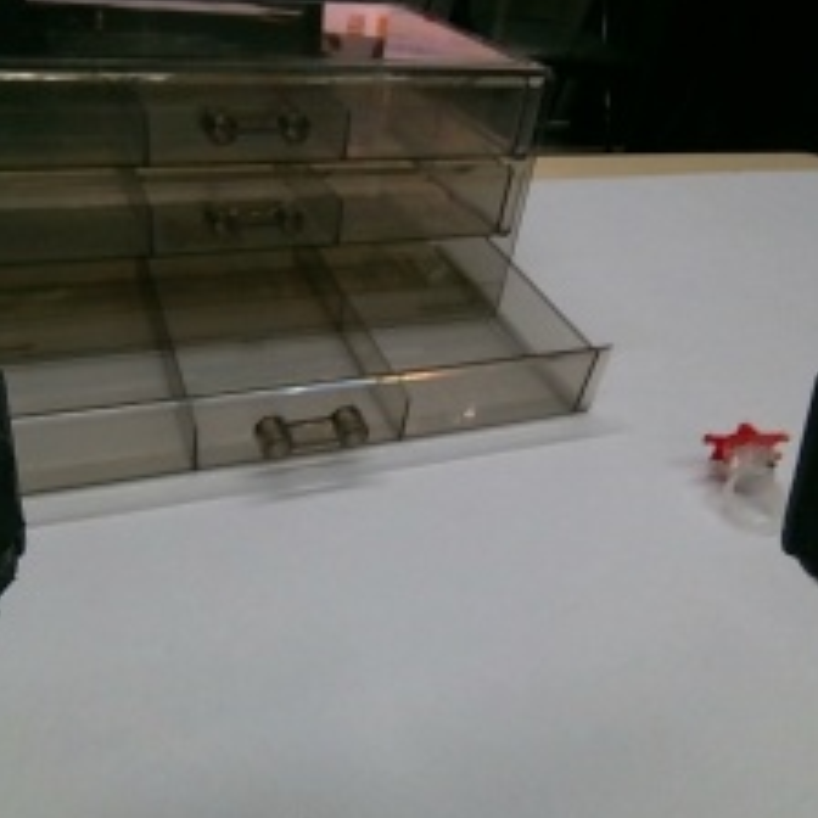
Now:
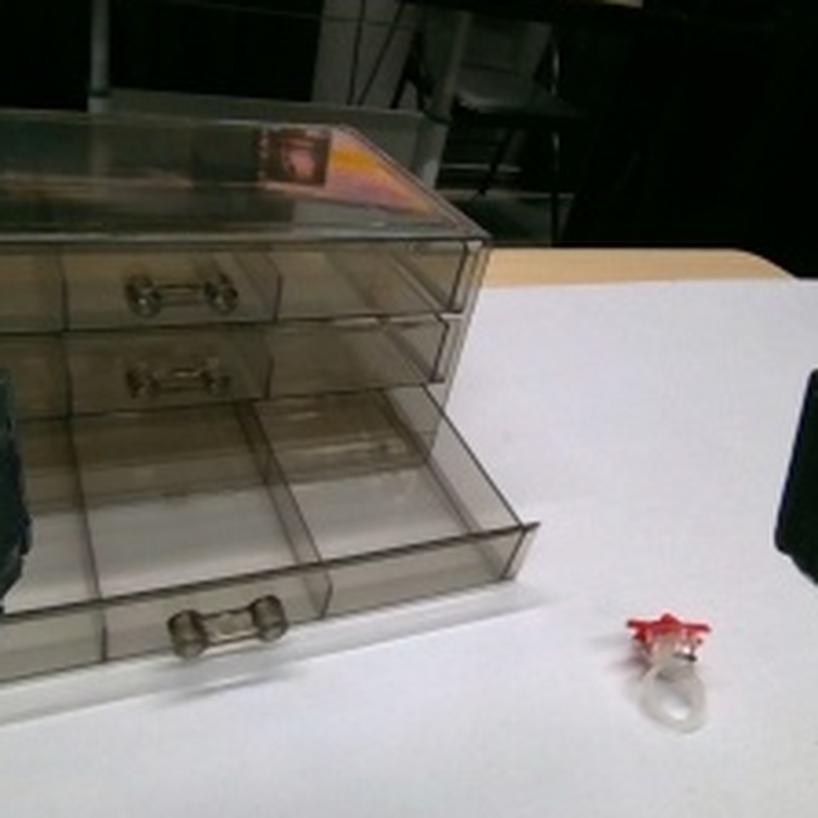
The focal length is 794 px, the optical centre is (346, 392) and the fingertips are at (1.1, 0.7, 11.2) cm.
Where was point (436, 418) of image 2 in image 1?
[502, 266]
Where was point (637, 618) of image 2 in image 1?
[713, 434]
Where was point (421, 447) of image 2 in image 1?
[488, 301]
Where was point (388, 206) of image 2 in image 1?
[449, 52]
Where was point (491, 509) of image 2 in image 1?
[560, 337]
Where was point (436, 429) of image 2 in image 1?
[503, 279]
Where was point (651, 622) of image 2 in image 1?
[728, 436]
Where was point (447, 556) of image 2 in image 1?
[520, 384]
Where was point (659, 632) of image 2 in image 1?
[737, 443]
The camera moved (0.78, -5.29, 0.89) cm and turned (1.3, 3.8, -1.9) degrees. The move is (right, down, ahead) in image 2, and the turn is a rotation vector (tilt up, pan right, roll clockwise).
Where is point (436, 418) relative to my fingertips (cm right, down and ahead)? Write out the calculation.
Same point in image 1: (502, 266)
Lens distortion: small
Corrected for the turn = (502, 266) rotated by (-1.3, -3.8, 1.9) degrees = (451, 290)
Shift in y = 290 − 418 = -128 px
Pixels from centre = 290 − 392 = -102 px
Depth = (focal length × move down − pixels from centre × move ahead) ÷ shift = (794 × (-5.29) − (-102) × 0.89) ÷ (-128) = (-4200.26 − (-90.78)) ÷ (-128) = -4109.48 ÷ (-128) = 32.1 cm
Right of the camera = (x − centre x) × depth ÷ focal length = (436 − 346) × 32.1 ÷ 794 = 3.6 cm
Down from the camera = (y − centre y) × depth ÷ focal length = (418 − 392) × 32.1 ÷ 794 = 1.1 cm
From the fingertips = (right, down, depth) − fingertips = (3.6, 1.1, 32.1) − (1.1, 0.7, 11.2) = (2.5, 0.4, 20.9) cm
Between the fingers? no
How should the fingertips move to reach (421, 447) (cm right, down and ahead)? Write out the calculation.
Same point in image 1: (488, 301)
Lens distortion: small
Corrected for the turn = (488, 301) rotated by (-1.3, -3.8, 1.9) degrees = (437, 324)
Shift in y = 324 − 447 = -123 px
Pixels from centre = 324 − 392 = -68 px
Depth = (focal length × move down − pixels from centre × move ahead) ÷ shift = (794 × (-5.29) − (-68) × 0.89) ÷ (-123) = (-4200.26 − (-60.52)) ÷ (-123) = -4139.74 ÷ (-123) = 33.7 cm
Right of the camera = (x − centre x) × depth ÷ focal length = (421 − 346) × 33.7 ÷ 794 = 3.2 cm
Down from the camera = (y − centre y) × depth ÷ focal length = (447 − 392) × 33.7 ÷ 794 = 2.3 cm
From the fingertips = (right, down, depth) − fingertips = (3.2, 2.3, 33.7) − (1.1, 0.7, 11.2) = (2.1, 1.6, 22.5) cm
Between the fingers? no
